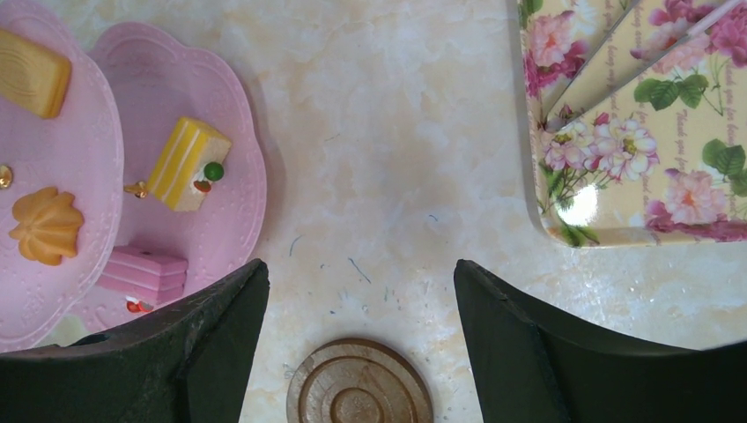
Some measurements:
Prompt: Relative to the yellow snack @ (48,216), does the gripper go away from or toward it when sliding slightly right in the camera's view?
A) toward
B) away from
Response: B

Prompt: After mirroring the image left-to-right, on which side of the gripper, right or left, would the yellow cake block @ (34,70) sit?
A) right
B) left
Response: A

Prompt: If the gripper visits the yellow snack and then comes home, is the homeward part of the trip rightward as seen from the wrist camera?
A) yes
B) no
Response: A

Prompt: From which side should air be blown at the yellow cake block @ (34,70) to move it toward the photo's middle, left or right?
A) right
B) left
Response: B

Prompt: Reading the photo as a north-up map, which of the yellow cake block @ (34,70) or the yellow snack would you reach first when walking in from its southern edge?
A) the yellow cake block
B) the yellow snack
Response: B

